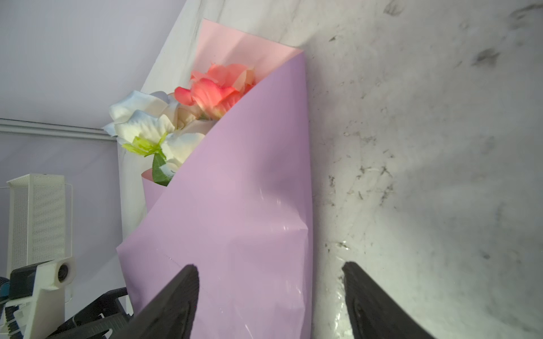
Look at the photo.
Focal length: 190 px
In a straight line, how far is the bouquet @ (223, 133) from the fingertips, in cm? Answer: 9.1 cm, roughly.
